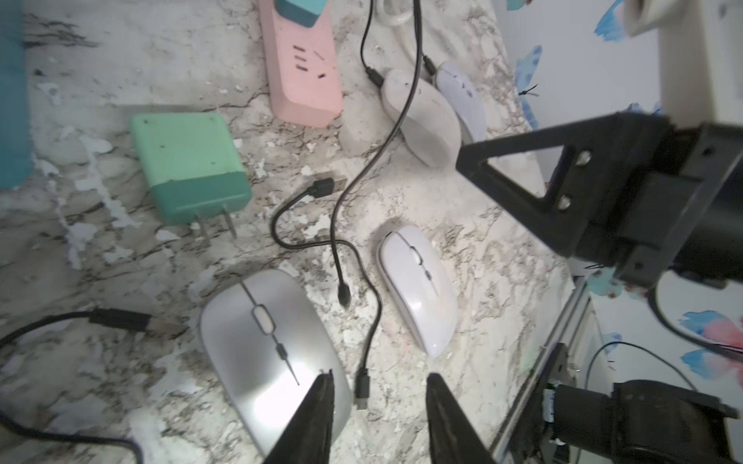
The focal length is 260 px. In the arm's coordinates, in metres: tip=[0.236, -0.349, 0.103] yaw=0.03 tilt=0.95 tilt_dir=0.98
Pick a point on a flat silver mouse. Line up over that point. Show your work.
Flat silver mouse: at (273, 353)
Where the gripper would land: (300, 357)
Error right in the image ≈ -0.015 m
Error up in the image ≈ 0.003 m
Image right, in the arm's axes = (cos(yaw), sin(yaw)) = (cos(0.03), sin(0.03)) = (1.000, 0.030)
Image up, in the arm's axes = (-sin(yaw), cos(yaw)) = (-0.030, 1.000)
Move = error right * image right + error up * image up = -0.015 * (1.000, 0.030) + 0.003 * (-0.030, 1.000) = (-0.015, 0.003) m
Goal = tip + move = (0.236, -0.349) + (-0.015, 0.003) = (0.221, -0.346) m
Distance to move = sqrt((-0.015)^2 + 0.003^2) = 0.015 m
Lined up before the move (within 0.02 m)? 0.015 < 0.02, so yes
